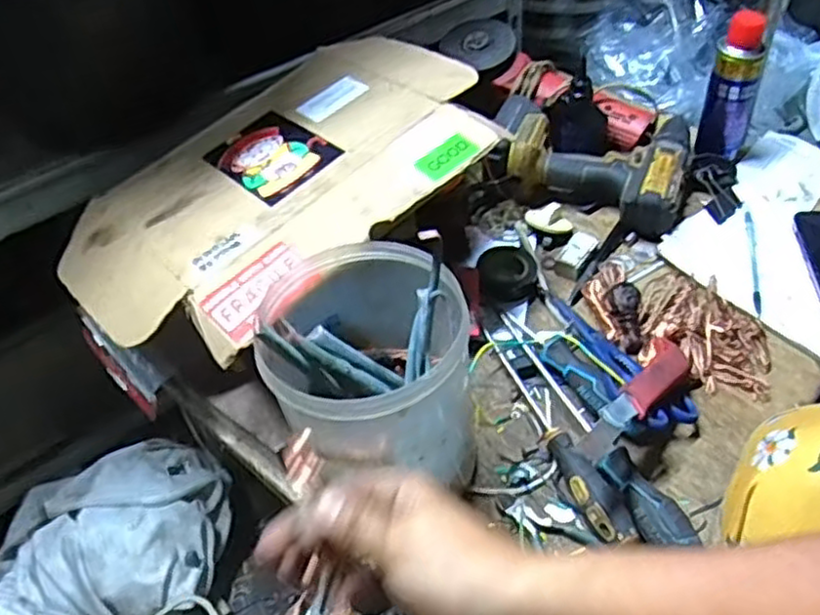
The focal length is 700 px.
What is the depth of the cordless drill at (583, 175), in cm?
78.7
